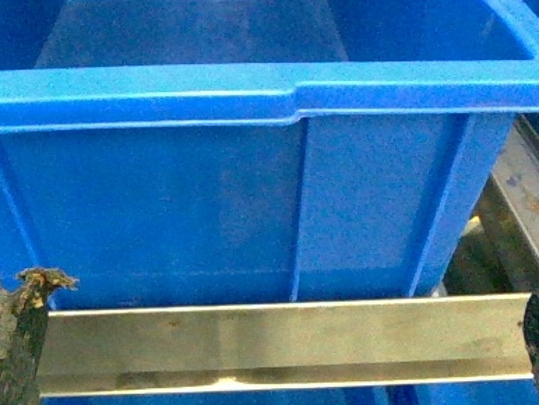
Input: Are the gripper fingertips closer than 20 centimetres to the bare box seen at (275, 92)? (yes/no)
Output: yes
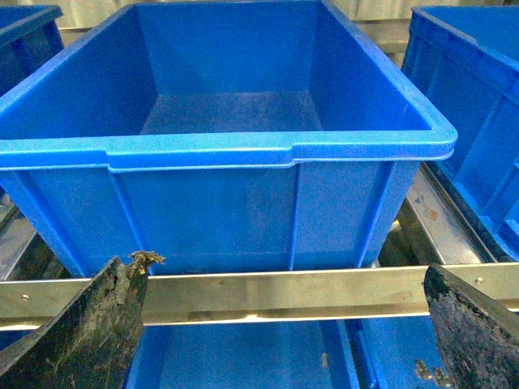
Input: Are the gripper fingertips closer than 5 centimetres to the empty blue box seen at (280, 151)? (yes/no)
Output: no
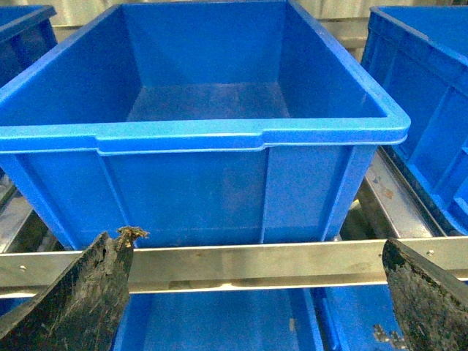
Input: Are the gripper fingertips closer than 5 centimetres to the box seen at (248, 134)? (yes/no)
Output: no
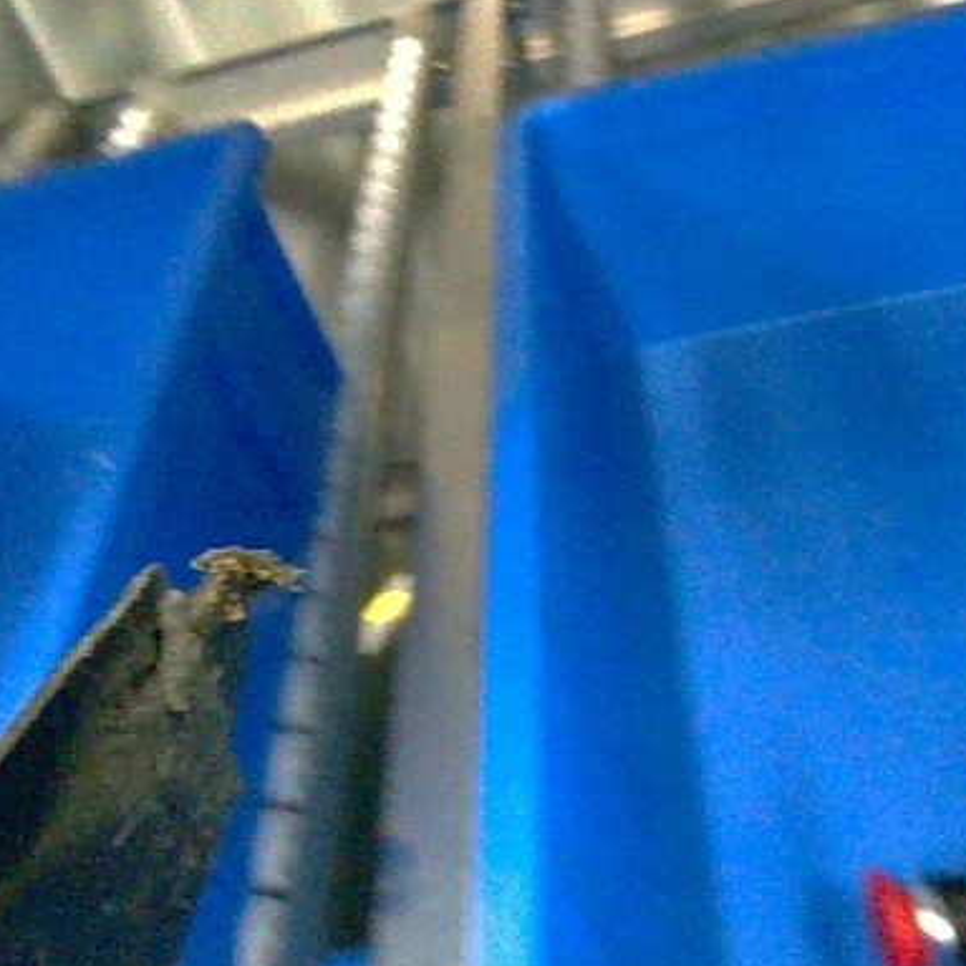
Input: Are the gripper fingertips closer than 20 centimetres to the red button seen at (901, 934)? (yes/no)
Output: no
